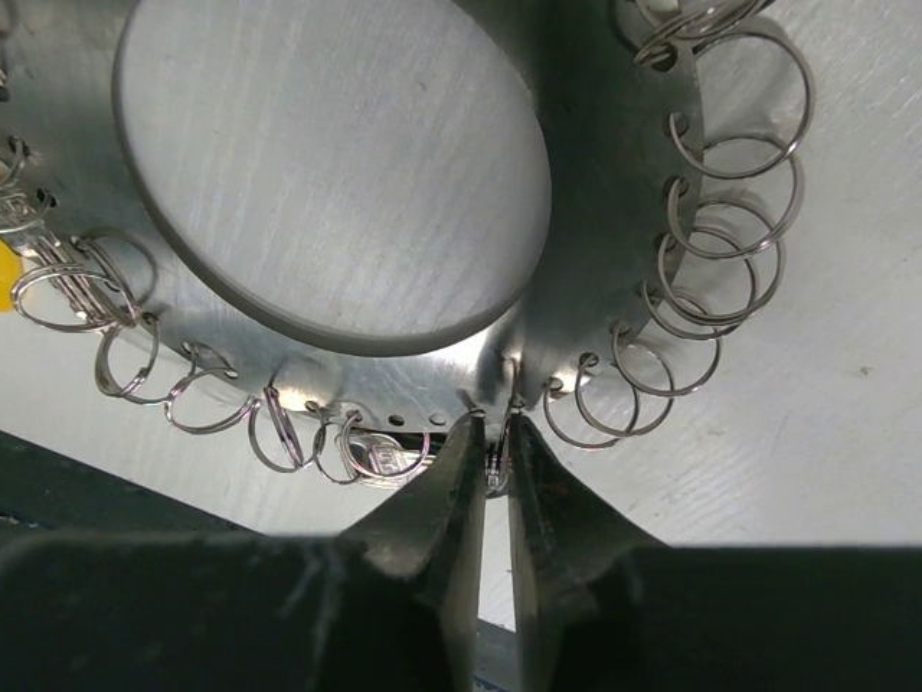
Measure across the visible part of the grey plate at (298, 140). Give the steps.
Real span ≈ 13.1 cm
Edges: (51, 215), (663, 215)
Span in pixels = 663 - 51 = 612 px
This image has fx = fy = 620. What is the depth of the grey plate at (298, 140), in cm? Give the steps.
Depth = focal length * real span / span in pixels = 620 * 13.1 / 612 = 13.3 cm
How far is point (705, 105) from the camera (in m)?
0.11
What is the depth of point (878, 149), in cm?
10.8
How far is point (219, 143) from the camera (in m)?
0.12
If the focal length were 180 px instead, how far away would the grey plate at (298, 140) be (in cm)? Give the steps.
Depth = focal length * real span / span in pixels = 180 * 13.1 / 612 = 3.9 cm
